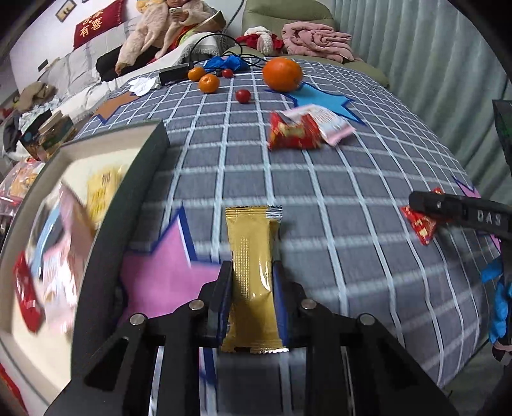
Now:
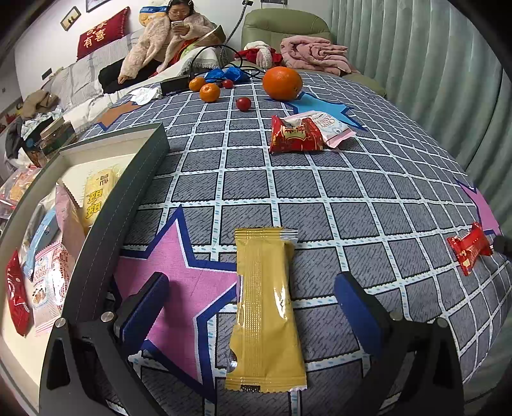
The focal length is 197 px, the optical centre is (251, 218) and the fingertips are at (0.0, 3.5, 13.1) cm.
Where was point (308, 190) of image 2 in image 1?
[304, 189]
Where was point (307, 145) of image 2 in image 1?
[305, 142]
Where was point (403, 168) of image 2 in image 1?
[400, 167]
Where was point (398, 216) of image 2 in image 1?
[391, 217]
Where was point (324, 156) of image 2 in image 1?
[322, 153]
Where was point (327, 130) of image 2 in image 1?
[326, 126]
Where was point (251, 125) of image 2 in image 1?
[250, 119]
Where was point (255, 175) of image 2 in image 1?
[253, 173]
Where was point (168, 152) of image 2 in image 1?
[168, 147]
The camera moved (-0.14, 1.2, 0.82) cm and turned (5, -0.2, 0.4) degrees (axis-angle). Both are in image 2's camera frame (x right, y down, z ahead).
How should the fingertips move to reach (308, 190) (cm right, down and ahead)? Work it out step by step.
Same point in image 1: (304, 189)
Lens distortion: small
Corrected for the turn = (304, 189) rotated by (-5, 0.2, -0.4) degrees = (304, 206)
Shift in y = 206 − 190 = 16 px
Pixels from centre = 206 − 218 = -12 px
Depth = (focal length × move down − pixels from centre × move ahead) / shift = (197 × 1.2 − (-12) × 0.82) / 16 = (236.4 − (-9.84)) / 16 = 246.24 / 16 = 15.4 cm
Right of the camera ≈ 4.6 cm
Down from the camera ≈ -2.3 cm
Offset = (right, down, depth) − fingertips = (4.6, -2.3, 15.4) − (0.0, 3.5, 13.1) = (4.6, -5.8, 2.3) cm
Would closing now pinch that exact spot? no
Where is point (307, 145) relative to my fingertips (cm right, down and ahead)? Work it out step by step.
Same point in image 1: (305, 142)
Lens distortion: small
Corrected for the turn = (305, 142) rotated by (-5, 0.2, -0.4) degrees = (304, 161)
Shift in y = 161 − 145 = 16 px
Pixels from centre = 161 − 218 = -57 px
Depth = (focal length × move down − pixels from centre × move ahead) / shift = (197 × 1.2 − (-57) × 0.82) / 16 = (236.4 − (-46.74)) / 16 = 283.14 / 16 = 17.7 cm
Right of the camera ≈ 5.4 cm
Down from the camera ≈ -7.1 cm
Offset = (right, down, depth) − fingertips = (5.4, -7.1, 17.7) − (0.0, 3.5, 13.1) = (5.4, -10.6, 4.6) cm
Would closing now pinch that exact spot? no
